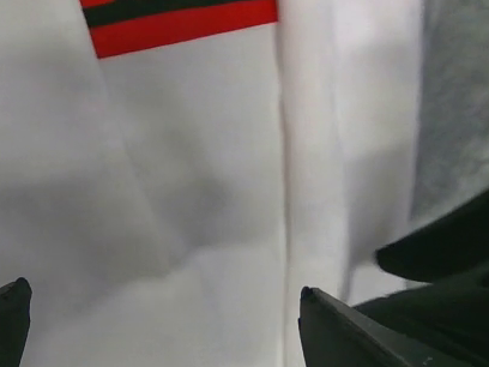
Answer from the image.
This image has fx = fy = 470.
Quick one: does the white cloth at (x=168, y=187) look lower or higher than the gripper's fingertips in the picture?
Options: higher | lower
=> higher
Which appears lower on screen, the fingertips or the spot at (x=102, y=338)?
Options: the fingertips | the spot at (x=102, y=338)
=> the spot at (x=102, y=338)
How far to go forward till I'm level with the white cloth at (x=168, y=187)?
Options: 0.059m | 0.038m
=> 0.059m
